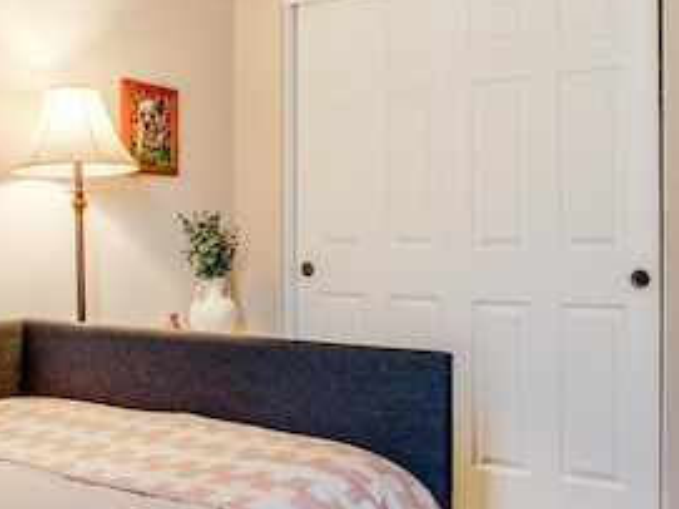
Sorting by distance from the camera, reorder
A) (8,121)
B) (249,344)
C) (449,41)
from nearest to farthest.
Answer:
(249,344) → (8,121) → (449,41)

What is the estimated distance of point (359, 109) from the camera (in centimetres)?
314

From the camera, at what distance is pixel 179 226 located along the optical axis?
3.11m

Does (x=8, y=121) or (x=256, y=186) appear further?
(x=256, y=186)

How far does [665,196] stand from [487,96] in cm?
73

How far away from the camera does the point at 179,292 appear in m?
3.11

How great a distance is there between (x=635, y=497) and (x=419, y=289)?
103 centimetres

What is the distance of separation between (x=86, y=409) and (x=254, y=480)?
793 mm

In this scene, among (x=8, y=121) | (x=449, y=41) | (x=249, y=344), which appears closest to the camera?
(x=249, y=344)

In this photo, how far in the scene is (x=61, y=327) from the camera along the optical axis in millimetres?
2263

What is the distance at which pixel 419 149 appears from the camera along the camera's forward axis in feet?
9.82

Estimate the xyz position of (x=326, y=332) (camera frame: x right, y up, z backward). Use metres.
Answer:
(-0.05, -0.32, -3.23)

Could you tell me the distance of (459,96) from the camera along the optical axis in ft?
9.46

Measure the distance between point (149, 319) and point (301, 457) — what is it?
1679mm

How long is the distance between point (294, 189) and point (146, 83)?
74 cm

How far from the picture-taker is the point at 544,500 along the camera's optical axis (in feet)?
9.01

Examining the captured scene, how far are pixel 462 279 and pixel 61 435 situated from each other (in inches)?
64.3

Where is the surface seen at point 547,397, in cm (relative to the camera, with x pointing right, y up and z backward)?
(73, -50, -274)

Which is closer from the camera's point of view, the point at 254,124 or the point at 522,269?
the point at 522,269

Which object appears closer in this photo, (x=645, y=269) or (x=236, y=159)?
(x=645, y=269)

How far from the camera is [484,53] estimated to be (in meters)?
2.83

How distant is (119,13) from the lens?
2.84 meters

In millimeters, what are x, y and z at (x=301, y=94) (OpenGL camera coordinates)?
(-158, 674, -3279)
